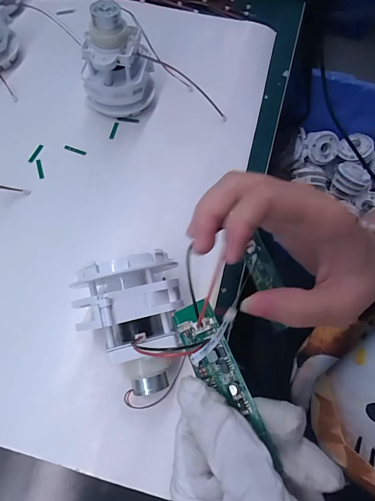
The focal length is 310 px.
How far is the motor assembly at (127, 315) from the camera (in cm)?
19.5
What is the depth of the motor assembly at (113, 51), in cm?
28.3
